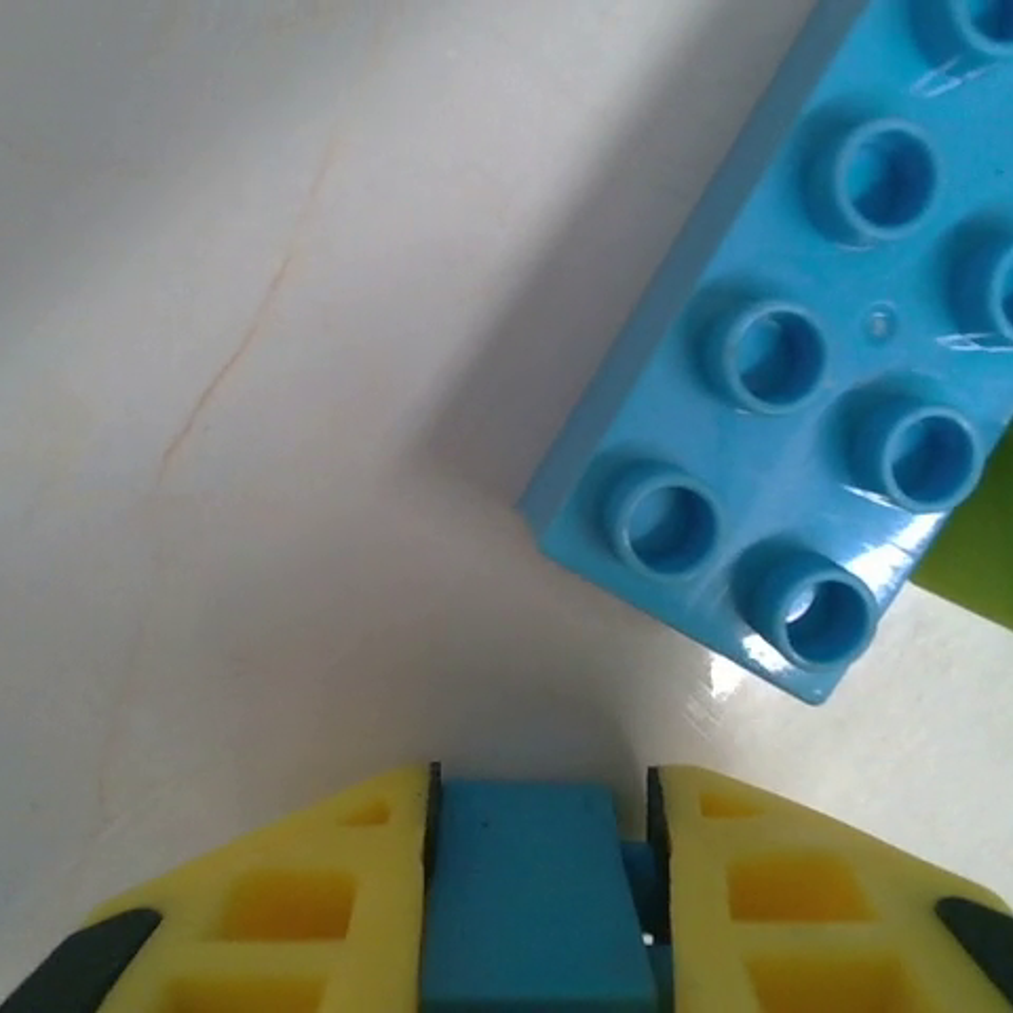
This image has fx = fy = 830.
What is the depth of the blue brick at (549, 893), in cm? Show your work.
Actual size ≈ 1.6 cm
Edges: (429, 893), (632, 893)
Size in pixels = 632 - 429 = 203 px
Depth = focal length × actual size / size in pixels = 830 × 1.6 / 203 = 6.5 cm
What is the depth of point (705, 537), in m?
0.069
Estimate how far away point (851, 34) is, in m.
0.066
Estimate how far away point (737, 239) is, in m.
0.068
